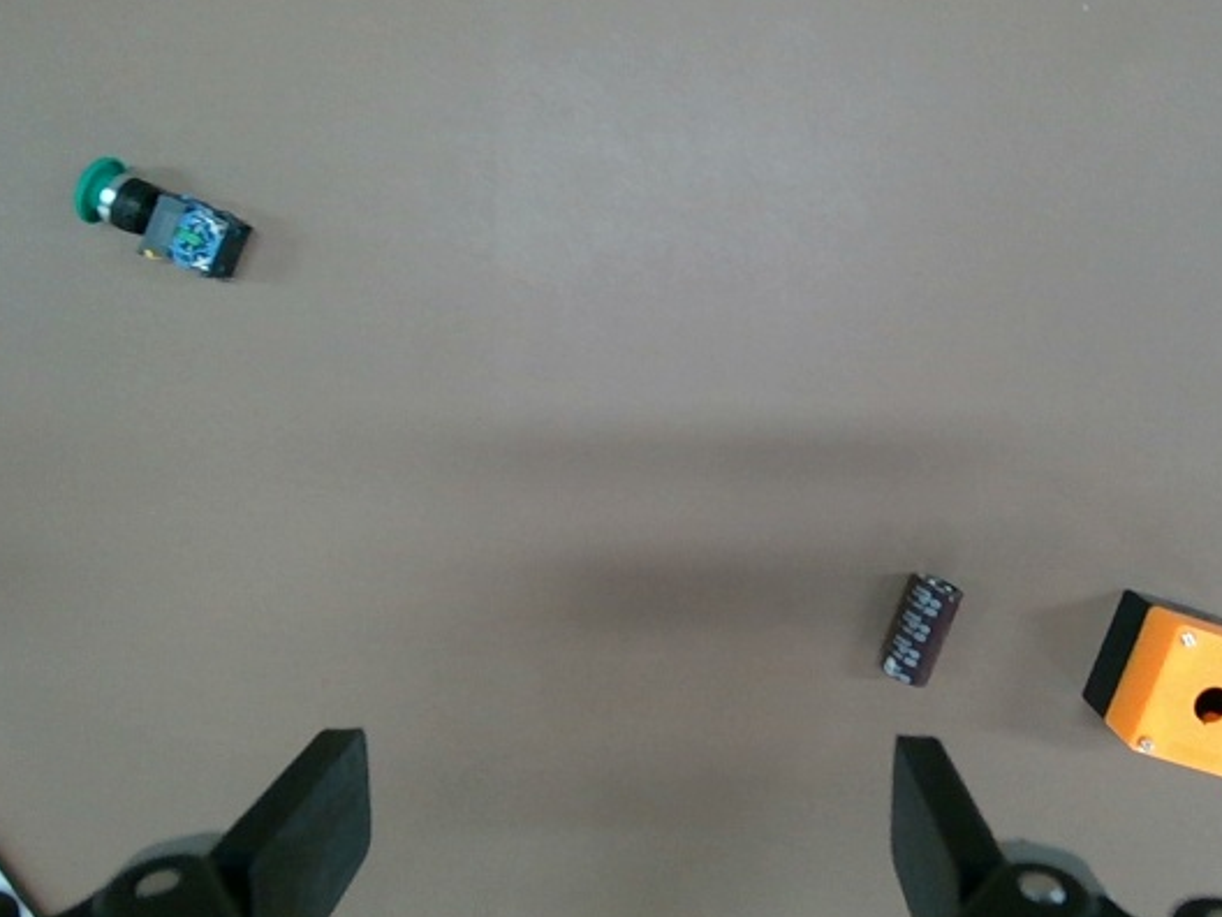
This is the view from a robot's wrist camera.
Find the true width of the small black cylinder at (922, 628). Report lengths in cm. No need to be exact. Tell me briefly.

Around 3cm, I'd say.

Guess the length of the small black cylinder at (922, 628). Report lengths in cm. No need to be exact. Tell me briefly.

I make the small black cylinder at (922, 628) about 7cm.

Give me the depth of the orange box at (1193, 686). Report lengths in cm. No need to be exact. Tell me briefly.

49cm from the camera.

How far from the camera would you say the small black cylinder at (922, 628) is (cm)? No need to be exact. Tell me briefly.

Approximately 53cm.

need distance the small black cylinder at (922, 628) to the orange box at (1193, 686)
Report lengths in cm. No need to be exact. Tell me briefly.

Around 15cm, point to point.

